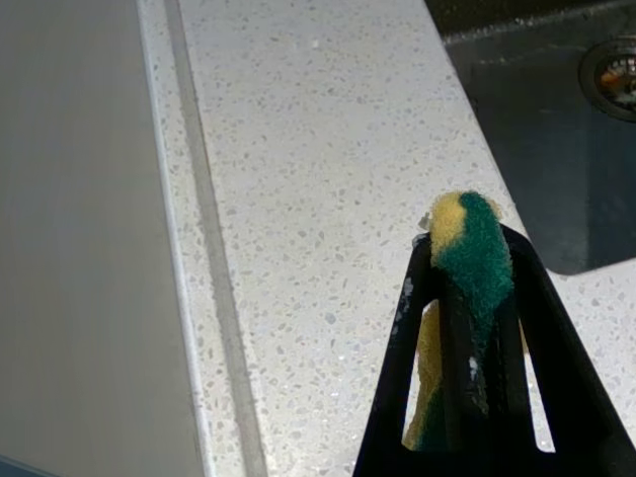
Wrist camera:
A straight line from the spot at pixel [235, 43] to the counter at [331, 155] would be 114 mm long.
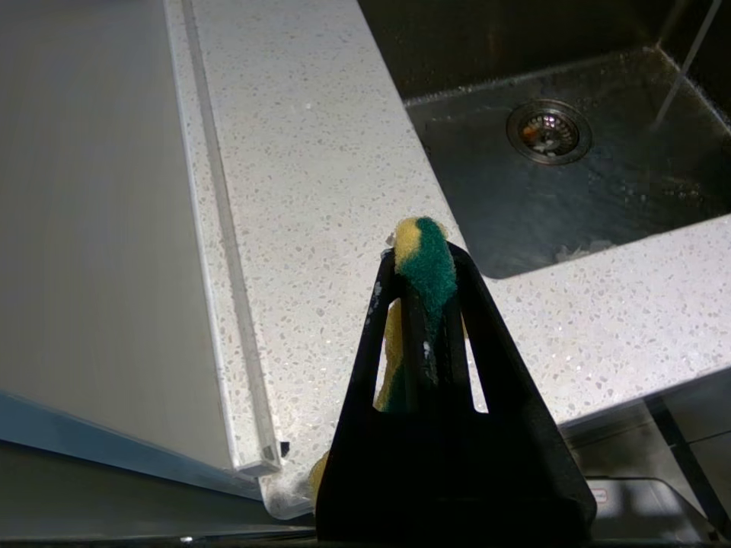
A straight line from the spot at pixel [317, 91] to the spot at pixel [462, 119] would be 332 mm long.
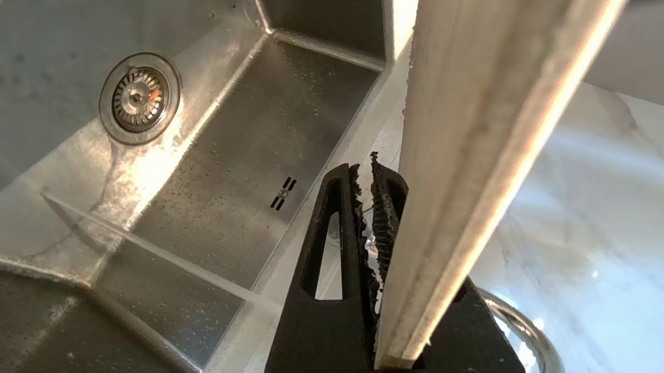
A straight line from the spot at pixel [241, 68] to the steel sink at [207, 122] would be 103 mm long.
